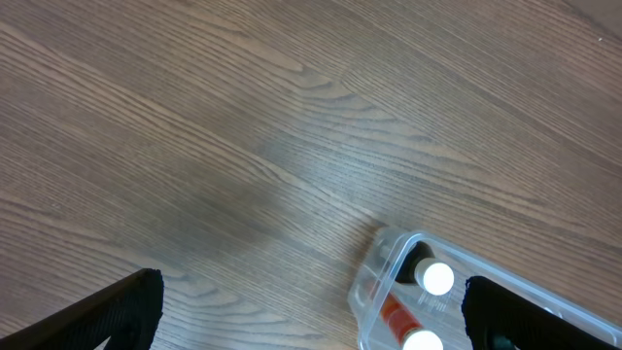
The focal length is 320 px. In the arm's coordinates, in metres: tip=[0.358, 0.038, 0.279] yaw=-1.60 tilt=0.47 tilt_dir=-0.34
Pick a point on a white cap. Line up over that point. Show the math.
White cap: pixel (432, 271)
Spot straight below the gripper: (275, 202)
Error right in the image ~ 0.138 m
Error up in the image ~ -0.053 m
Image right, in the arm's axes = (cos(yaw), sin(yaw)) = (cos(-1.60), sin(-1.60)) = (-0.029, -1.000)
Image up, in the arm's axes = (-sin(yaw), cos(yaw)) = (1.000, -0.029)
Move = error right * image right + error up * image up = 0.138 * (-0.029, -1.000) + (-0.053) * (1.000, -0.029) = (-0.057, -0.136) m
Goal = tip + move = (0.358, 0.038) + (-0.057, -0.136) = (0.301, -0.098) m
Length of the move = sqrt((-0.057)**2 + (-0.136)**2) = 0.147 m
Already lined up (within 0.02 m)? 0.147 >= 0.02, so no
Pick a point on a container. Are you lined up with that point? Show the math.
Container: pixel (434, 309)
Spot straight below the gripper: (275, 202)
Error right in the image ~ 0.207 m
Error up in the image ~ -0.141 m
Image right, in the arm's axes = (cos(yaw), sin(yaw)) = (cos(-1.60), sin(-1.60)) = (-0.029, -1.000)
Image up, in the arm's axes = (-sin(yaw), cos(yaw)) = (1.000, -0.029)
Move = error right * image right + error up * image up = 0.207 * (-0.029, -1.000) + (-0.141) * (1.000, -0.029) = (-0.147, -0.203) m
Goal = tip + move = (0.358, 0.038) + (-0.147, -0.203) = (0.211, -0.165) m
Length of the move = sqrt((-0.147)**2 + (-0.203)**2) = 0.251 m
Lined up (within 0.02 m)? 0.251 >= 0.02, so no
